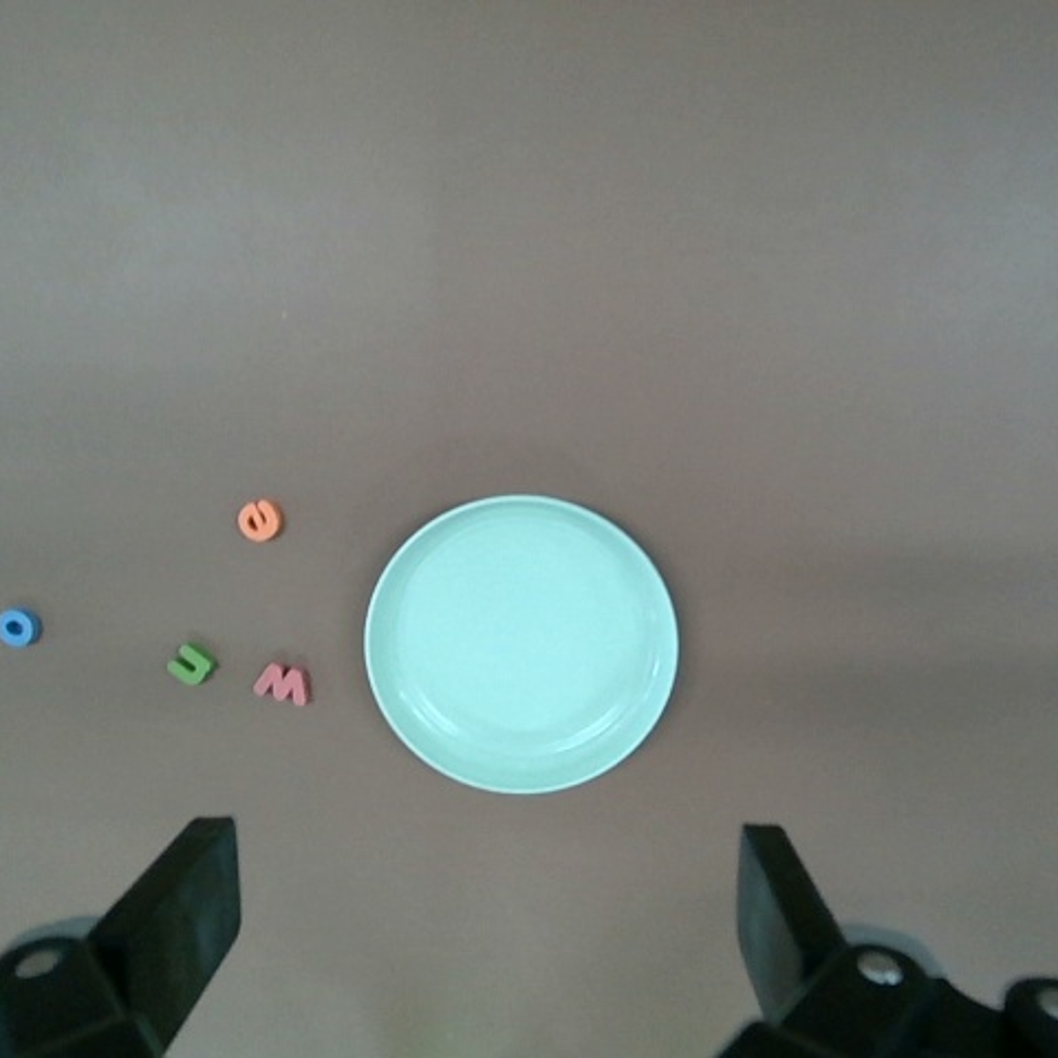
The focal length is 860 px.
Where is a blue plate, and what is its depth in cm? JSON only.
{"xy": [519, 622], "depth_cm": 55.9}
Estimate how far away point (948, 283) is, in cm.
51.3
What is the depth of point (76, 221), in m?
0.52
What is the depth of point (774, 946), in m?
0.12
